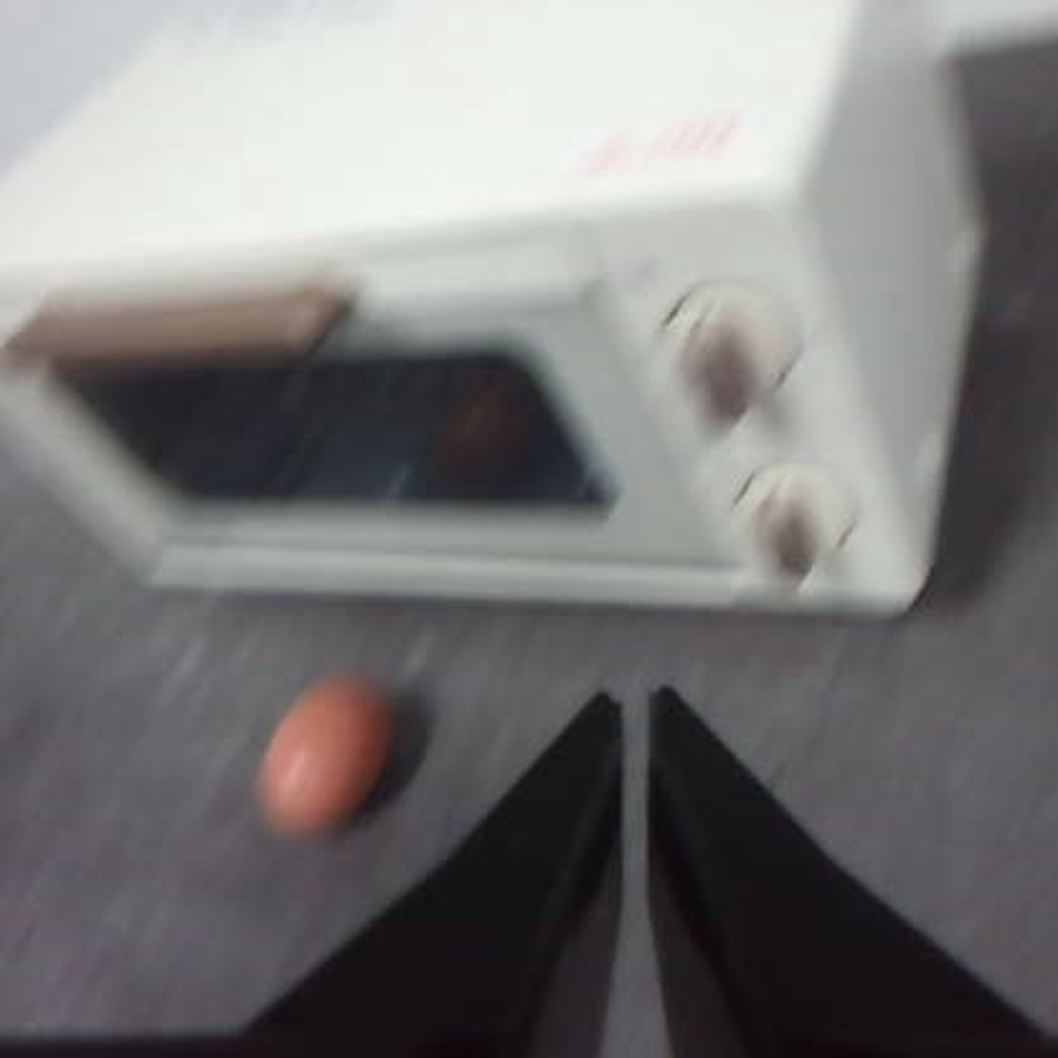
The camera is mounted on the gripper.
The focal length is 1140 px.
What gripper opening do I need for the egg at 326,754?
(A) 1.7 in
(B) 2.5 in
A
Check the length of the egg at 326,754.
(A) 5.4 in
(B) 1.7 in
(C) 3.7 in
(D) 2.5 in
D
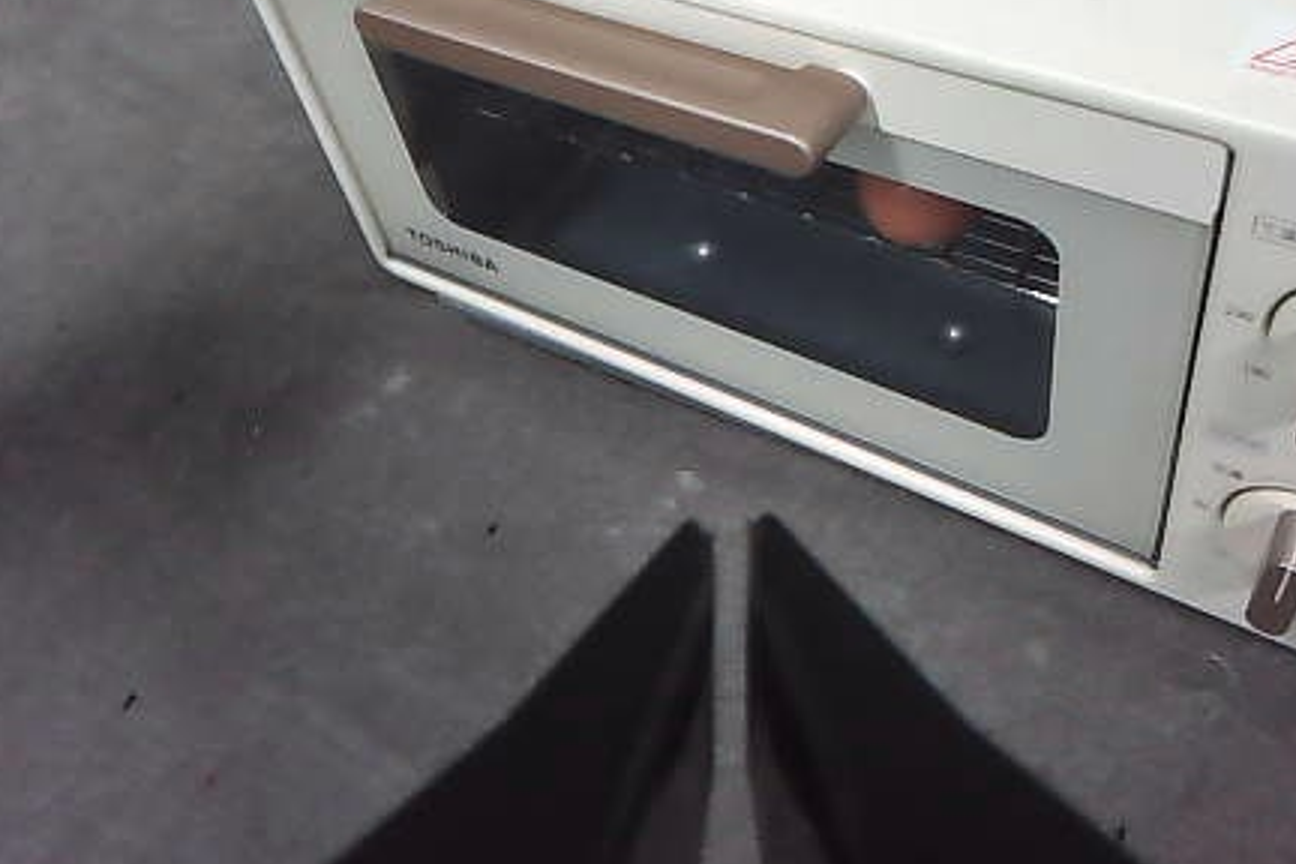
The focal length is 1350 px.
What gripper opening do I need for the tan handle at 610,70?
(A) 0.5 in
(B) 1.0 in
B
